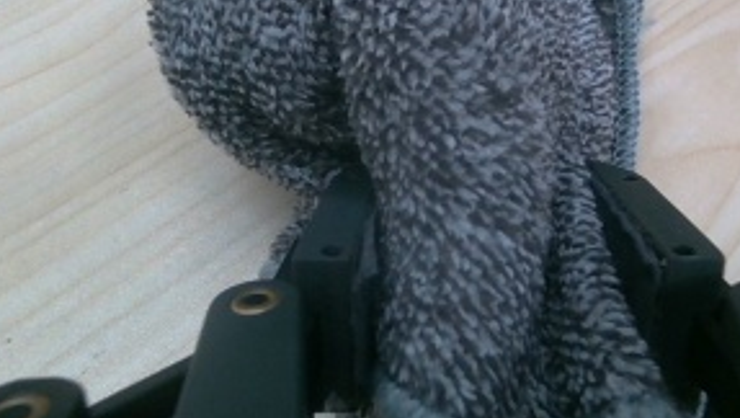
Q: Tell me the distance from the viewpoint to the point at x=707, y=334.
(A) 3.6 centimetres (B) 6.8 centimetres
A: (B) 6.8 centimetres
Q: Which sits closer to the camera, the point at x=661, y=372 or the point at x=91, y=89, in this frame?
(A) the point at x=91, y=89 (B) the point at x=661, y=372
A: (B) the point at x=661, y=372
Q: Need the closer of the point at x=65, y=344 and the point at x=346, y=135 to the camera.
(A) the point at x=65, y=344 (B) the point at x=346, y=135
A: (B) the point at x=346, y=135
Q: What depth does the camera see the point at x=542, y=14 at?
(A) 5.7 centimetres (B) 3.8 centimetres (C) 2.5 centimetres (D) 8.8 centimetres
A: (D) 8.8 centimetres
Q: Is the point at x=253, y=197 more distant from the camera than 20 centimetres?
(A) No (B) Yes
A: (A) No
